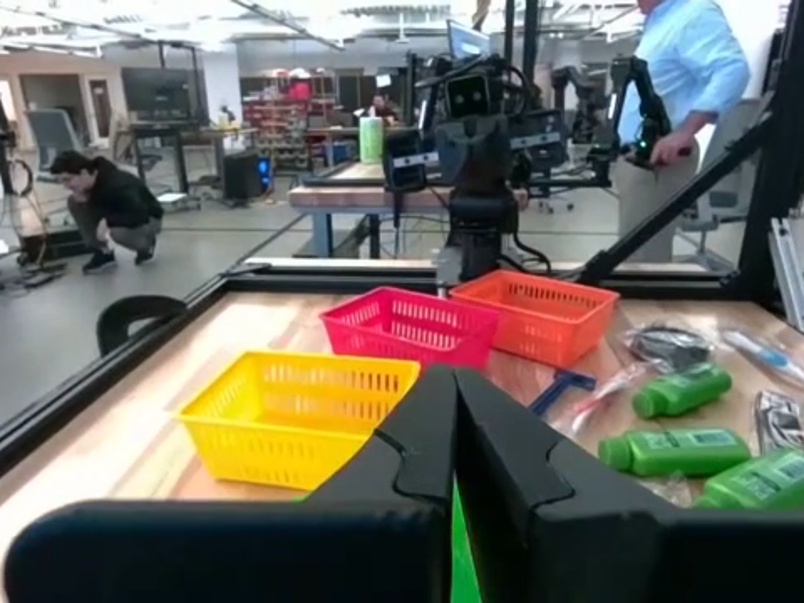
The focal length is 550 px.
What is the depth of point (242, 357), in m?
0.442
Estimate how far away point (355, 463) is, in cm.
6.6
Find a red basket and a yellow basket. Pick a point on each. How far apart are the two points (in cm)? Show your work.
Red basket: pixel (401, 317), depth ≈ 59.9 cm
Yellow basket: pixel (288, 412), depth ≈ 45.3 cm
Gap in the image plane ≈ 12.1 cm
Depth gap = 59.9 - 45.3 = 14.6 cm
Distance = √(gap in the image plane² + depth gap²) = √(12.1² + 14.6²) = 19.0 cm
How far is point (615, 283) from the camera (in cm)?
73.3
